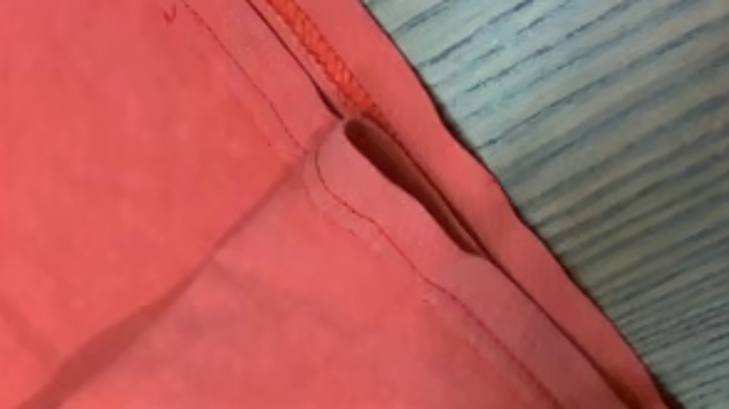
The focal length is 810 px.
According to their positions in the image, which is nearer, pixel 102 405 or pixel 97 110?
pixel 97 110

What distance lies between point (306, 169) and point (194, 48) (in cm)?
4.4

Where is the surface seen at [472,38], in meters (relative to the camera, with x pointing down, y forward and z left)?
(-0.037, 0.187, -0.024)

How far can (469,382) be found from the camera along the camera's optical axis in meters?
0.204

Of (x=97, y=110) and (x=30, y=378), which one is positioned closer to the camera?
(x=97, y=110)

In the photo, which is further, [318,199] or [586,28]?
[318,199]

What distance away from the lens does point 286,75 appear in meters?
0.201

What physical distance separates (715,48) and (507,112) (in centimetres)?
4.3

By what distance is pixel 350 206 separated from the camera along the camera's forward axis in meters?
0.195

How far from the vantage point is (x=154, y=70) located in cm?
21.3

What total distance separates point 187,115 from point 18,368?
112 millimetres

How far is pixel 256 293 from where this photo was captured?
0.718ft

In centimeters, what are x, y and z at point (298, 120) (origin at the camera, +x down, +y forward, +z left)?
(-2.1, 20.3, 1.7)

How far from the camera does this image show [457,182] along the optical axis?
0.194 metres

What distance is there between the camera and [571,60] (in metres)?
0.181

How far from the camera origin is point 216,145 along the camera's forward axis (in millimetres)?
213

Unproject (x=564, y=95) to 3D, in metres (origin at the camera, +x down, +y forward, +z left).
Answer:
(-0.024, 0.184, -0.043)

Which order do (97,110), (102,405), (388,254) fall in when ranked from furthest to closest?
(102,405), (97,110), (388,254)

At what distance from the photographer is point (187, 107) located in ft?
0.699

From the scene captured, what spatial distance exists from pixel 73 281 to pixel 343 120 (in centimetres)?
10.7

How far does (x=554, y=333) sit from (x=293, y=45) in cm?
9.3

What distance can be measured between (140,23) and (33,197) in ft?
0.216

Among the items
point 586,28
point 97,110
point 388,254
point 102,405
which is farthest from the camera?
point 102,405
